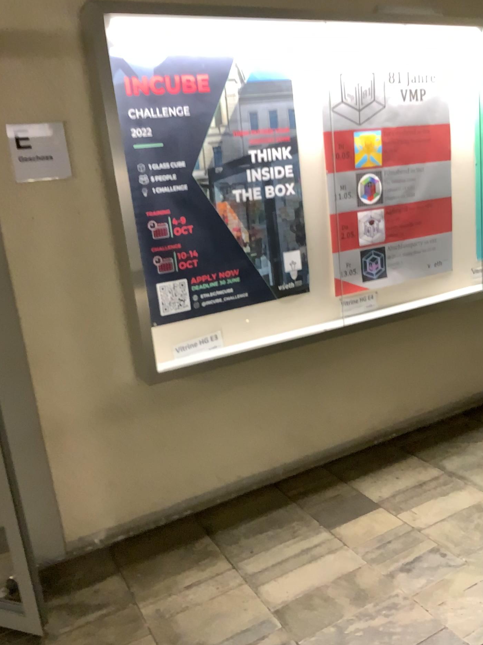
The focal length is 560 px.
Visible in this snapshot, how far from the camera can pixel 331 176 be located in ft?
8.99

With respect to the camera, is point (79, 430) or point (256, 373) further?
point (256, 373)

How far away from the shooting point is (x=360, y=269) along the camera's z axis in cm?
291

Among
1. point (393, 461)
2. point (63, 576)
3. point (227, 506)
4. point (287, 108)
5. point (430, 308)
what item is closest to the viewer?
point (63, 576)

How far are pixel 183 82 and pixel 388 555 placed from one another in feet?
6.94

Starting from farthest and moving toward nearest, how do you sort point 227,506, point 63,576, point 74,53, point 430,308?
point 430,308
point 227,506
point 63,576
point 74,53

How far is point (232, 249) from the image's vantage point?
8.40 ft

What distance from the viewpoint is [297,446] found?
2.97 meters

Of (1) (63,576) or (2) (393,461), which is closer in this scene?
(1) (63,576)

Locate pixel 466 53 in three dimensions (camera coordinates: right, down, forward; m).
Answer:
(1.22, -1.45, 2.98)

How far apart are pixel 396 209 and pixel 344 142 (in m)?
0.48

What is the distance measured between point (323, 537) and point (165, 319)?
1170 mm

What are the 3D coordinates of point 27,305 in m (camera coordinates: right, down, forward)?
(-0.85, -0.07, 2.22)

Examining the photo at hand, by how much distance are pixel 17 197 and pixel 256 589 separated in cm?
176

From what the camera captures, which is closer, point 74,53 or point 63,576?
point 74,53

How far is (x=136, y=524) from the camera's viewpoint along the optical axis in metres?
2.61

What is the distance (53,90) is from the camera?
2.13m

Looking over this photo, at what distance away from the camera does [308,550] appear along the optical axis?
2.35 m

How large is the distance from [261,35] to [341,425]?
1991mm

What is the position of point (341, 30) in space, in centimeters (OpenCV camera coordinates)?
(45, -131, 248)

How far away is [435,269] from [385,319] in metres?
0.43

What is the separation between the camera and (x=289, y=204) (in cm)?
266

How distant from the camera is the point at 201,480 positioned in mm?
2743
